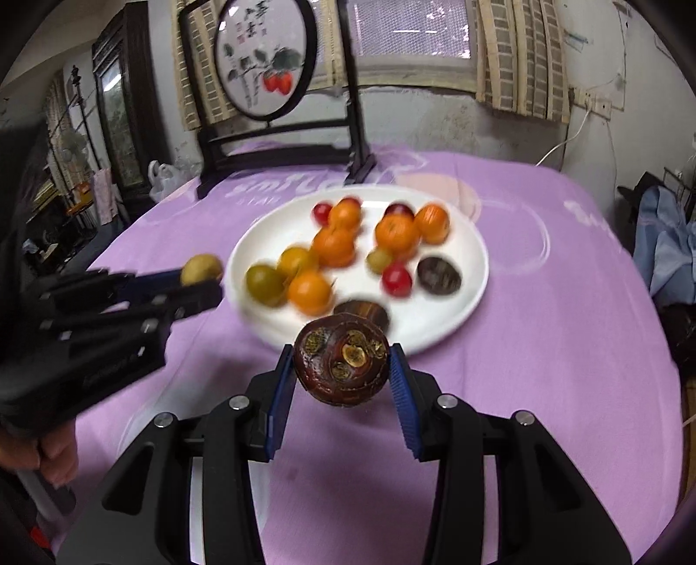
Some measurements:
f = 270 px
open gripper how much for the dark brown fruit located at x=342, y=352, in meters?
approx. 0.039 m
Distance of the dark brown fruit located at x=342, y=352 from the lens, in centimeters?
approx. 10.4 cm
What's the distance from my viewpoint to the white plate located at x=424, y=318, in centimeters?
approx. 21.5 cm
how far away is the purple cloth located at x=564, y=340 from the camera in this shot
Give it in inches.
approx. 6.7 in
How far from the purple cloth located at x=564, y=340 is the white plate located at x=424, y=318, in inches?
approx. 5.3 in
